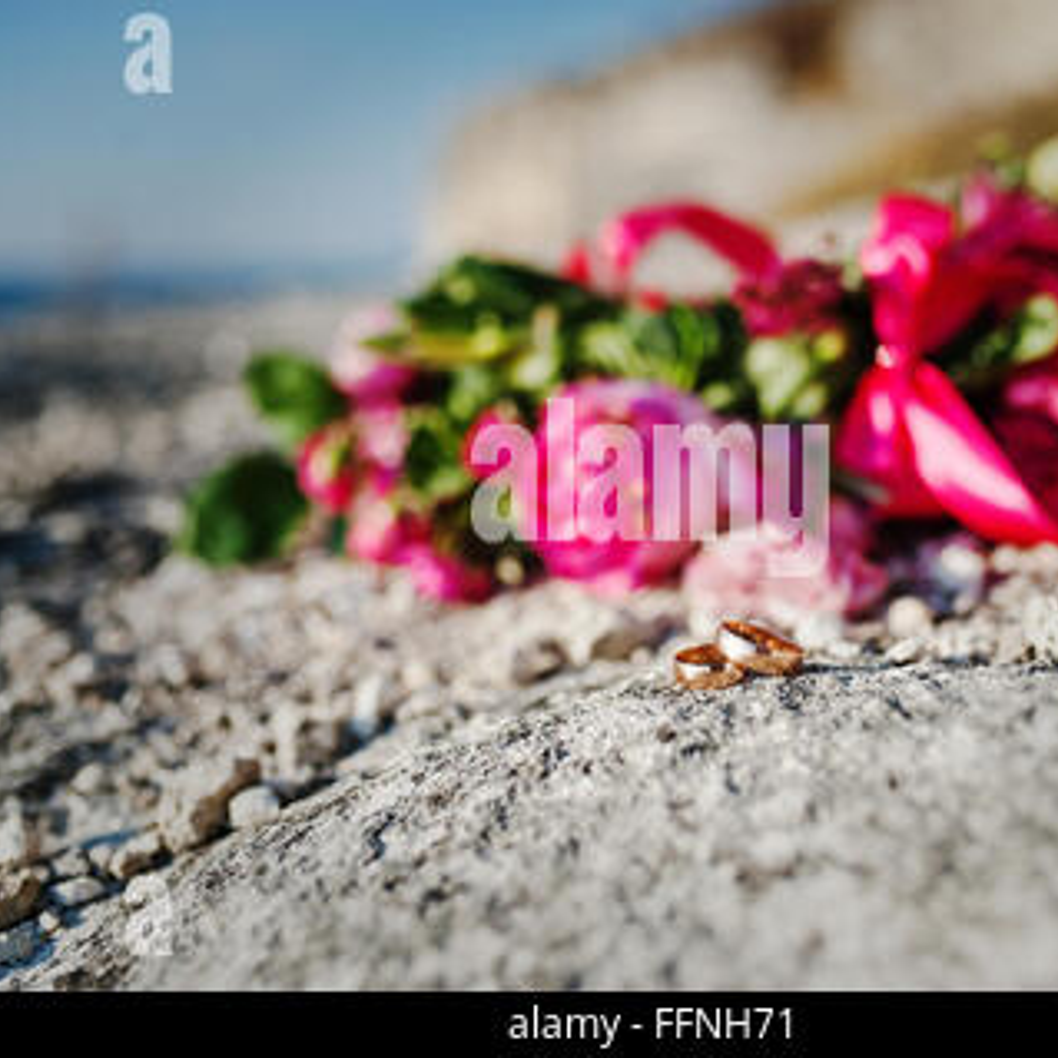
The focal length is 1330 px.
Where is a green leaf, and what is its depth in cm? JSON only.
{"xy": [489, 310], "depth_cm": 46.2}
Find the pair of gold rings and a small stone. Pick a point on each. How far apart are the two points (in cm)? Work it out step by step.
Pair of gold rings: at (737, 658), depth ≈ 34.2 cm
Small stone: at (203, 800), depth ≈ 36.1 cm
Gap in the image plane ≈ 14.9 cm
Depth gap = 36.1 − 34.2 = 1.9 cm
Distance = √(gap in the image plane² + depth gap²) = √(14.9² + 1.9²) = 15.0 cm
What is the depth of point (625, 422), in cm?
38.9
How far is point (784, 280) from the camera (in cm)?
42.4
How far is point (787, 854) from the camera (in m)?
0.269
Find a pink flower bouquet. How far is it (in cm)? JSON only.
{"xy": [791, 343], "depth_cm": 42.1}
